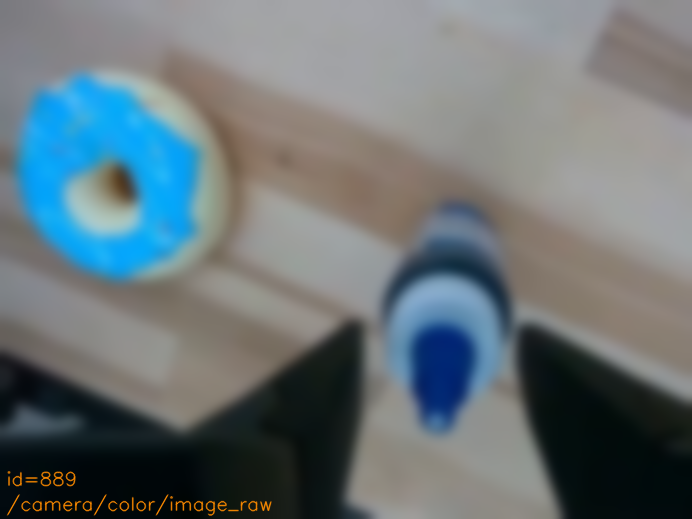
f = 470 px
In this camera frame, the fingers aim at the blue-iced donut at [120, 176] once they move up.
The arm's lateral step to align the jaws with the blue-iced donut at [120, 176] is 12.4 centimetres left.
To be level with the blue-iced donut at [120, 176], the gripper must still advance 9.4 centimetres.
